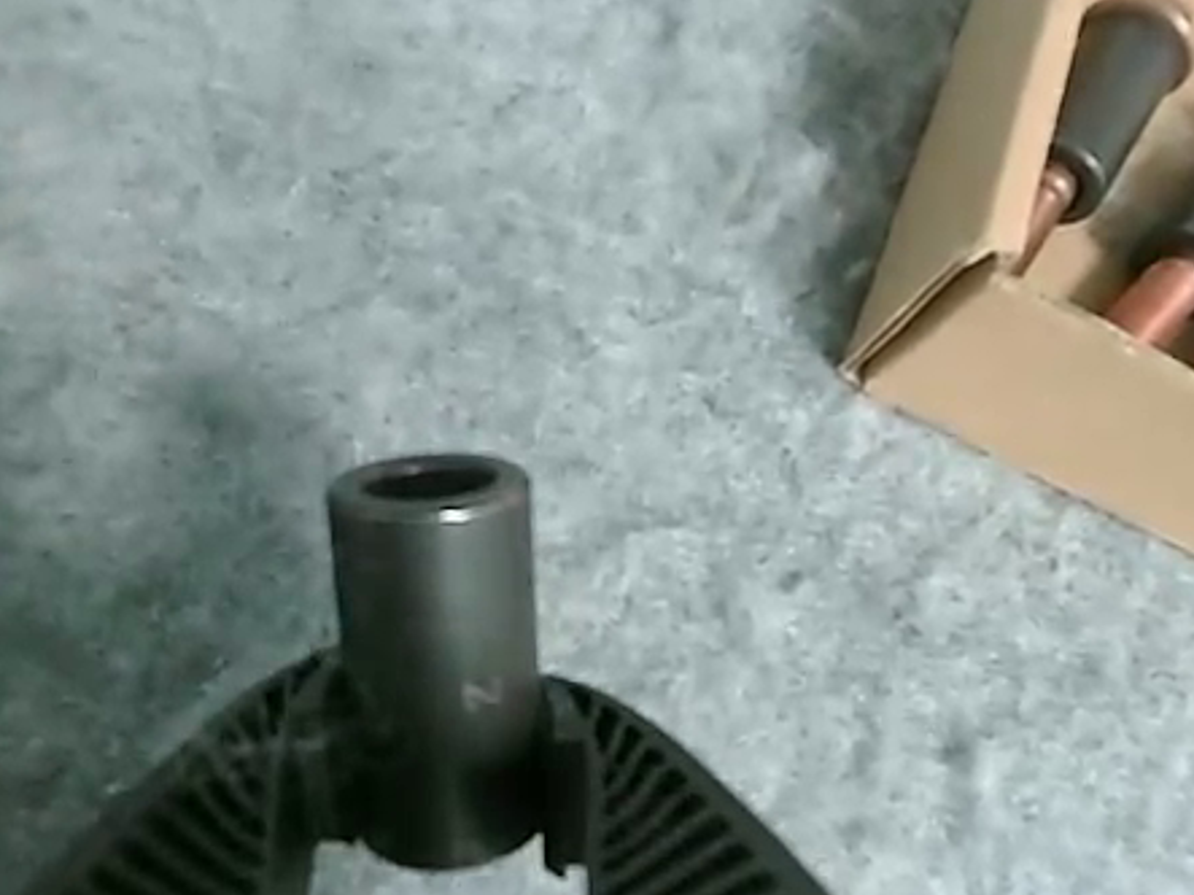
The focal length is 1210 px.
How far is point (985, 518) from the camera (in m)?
0.186
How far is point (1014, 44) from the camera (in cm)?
17.9
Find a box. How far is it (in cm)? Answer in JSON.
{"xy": [1130, 397], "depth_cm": 16.4}
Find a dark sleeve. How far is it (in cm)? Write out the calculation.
Location: (432, 642)
Edge pixels: (426, 457), (458, 865)
Size in pixels = √((458 − 426)² + (865 − 457)²) = 409 px
Real size ≈ 3.7 cm
Depth = focal length × real size ÷ size in pixels = 1210 × 3.7 ÷ 409 = 10.9 cm
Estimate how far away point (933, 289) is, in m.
0.165
